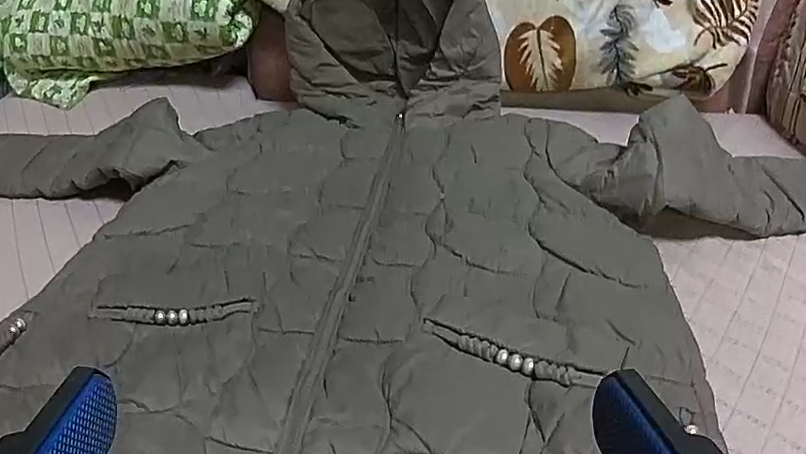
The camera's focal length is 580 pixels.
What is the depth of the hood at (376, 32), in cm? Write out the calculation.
Real span: about 27.6 cm
Endpoints: (286, 40), (492, 23)
Span in the image = sqrt((492 - 286)^2 + (40 - 23)^2) = 207 px
Depth = focal length * real span / span in the image = 580 * 27.6 / 207 = 77.3 cm
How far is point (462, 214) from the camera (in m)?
0.524
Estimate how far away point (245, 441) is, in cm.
31.2
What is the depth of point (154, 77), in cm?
95.0
